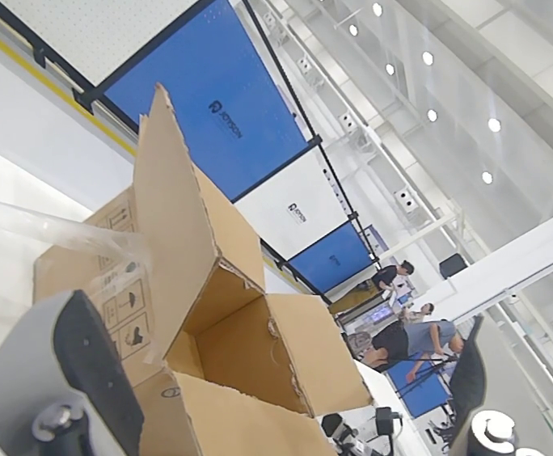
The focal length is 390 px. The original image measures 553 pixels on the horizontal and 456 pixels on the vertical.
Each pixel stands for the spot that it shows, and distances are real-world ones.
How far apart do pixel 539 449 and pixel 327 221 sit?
173.98 inches

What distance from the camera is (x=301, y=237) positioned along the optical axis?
14.703 ft

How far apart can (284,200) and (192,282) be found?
3662mm

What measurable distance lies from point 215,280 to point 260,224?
3477 millimetres

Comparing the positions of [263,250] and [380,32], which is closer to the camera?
[263,250]

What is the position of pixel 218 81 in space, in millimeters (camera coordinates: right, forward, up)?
(-385, 2794, 968)

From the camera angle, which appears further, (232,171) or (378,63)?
(378,63)

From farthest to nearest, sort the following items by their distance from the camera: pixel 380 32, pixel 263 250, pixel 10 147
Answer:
1. pixel 380 32
2. pixel 263 250
3. pixel 10 147

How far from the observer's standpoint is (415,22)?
6.84 meters

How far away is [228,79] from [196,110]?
11.94 inches

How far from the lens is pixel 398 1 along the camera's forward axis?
22.900ft

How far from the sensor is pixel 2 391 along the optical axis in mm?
76

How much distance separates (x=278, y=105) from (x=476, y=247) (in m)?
5.25

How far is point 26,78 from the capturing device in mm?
2072

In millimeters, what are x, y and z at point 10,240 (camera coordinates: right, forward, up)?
(-313, 454, -13)

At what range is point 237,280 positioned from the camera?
1.983ft

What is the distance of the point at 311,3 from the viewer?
7905mm

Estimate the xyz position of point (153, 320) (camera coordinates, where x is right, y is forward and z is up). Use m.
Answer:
(-0.100, 0.307, -0.074)

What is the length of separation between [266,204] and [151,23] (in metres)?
1.86

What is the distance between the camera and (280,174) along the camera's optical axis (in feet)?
11.96

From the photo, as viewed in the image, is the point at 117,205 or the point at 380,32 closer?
the point at 117,205

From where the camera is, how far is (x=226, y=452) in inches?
10.20

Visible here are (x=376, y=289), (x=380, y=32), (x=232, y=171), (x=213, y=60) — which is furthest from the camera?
(x=380, y=32)
